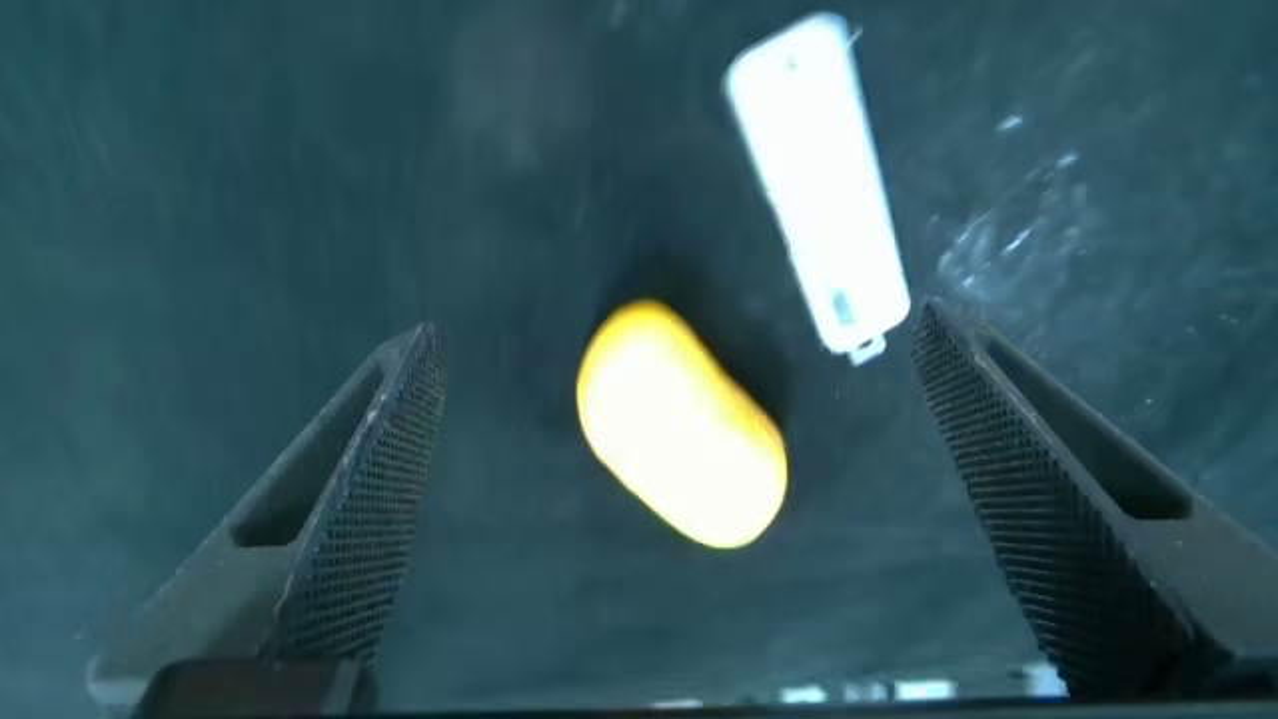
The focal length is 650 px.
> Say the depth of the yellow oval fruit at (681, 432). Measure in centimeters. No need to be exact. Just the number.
23
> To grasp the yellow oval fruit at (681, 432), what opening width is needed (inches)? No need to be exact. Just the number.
2
